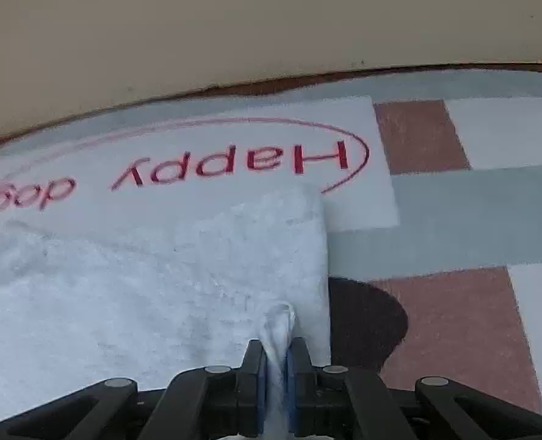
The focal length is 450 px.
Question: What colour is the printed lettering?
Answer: The printed lettering is red.

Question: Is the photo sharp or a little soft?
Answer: The photo is a little soft, with fine detail slightly blurred.

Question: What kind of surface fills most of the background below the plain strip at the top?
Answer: A patterned fabric-like surface with printed blocks

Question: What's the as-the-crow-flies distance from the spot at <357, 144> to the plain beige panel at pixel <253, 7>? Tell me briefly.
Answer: Best guess: 11.2 cm.

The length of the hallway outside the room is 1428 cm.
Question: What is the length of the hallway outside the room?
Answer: The hallway outside the room is 1428 cm long.

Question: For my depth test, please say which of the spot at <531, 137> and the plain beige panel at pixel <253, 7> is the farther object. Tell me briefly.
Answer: The more distant is the plain beige panel at pixel <253, 7>.

